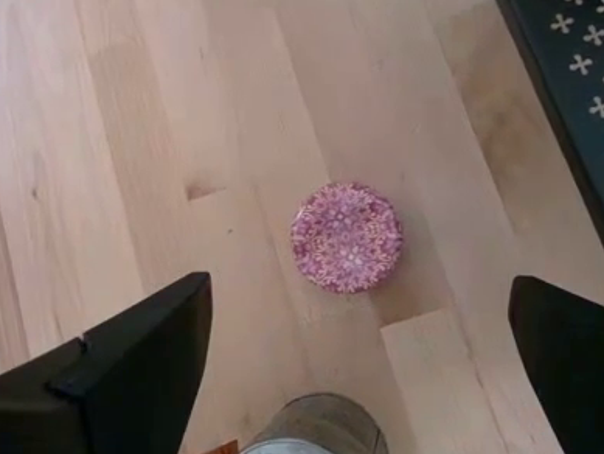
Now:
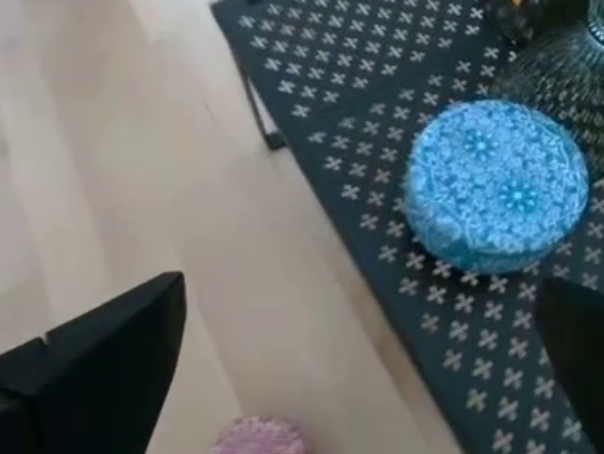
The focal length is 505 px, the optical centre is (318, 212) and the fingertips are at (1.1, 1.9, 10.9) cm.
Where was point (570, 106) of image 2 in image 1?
out of view
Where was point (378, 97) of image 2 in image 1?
out of view
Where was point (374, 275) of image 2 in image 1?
[520, 14]
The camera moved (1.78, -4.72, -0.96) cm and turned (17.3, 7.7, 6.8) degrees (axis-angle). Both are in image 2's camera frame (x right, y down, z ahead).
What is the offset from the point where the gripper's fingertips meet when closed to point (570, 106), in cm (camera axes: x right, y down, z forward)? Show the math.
Same point in image 1: out of view, so can't triangulate
Depth ~ 19.0 cm
Right of the camera = (x - centre x) * depth / focal length = (570 - 318) * 19.0 / 505 = 9.5 cm
Down from the camera = (y - centre y) * depth / focal length = (106 - 212) * 19.0 / 505 = -4.0 cm
Offset = (right, down, depth) - fingertips = (9.5, -4.0, 19.0) - (1.1, 1.9, 10.9) = (8.4, -5.9, 8.1) cm
If I closed now, would that point be between the fingertips? no
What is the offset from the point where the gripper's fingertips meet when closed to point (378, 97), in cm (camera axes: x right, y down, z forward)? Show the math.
Same point in image 1: out of view, so can't triangulate
Depth ~ 24.1 cm
Right of the camera = (x - centre x) * depth / focal length = (378 - 318) * 24.1 / 505 = 2.9 cm
Down from the camera = (y - centre y) * depth / focal length = (97 - 212) * 24.1 / 505 = -5.5 cm
Offset = (right, down, depth) - fingertips = (2.9, -5.5, 24.1) - (1.1, 1.9, 10.9) = (1.8, -7.4, 13.2) cm
If I closed now, would that point be between the fingertips? no
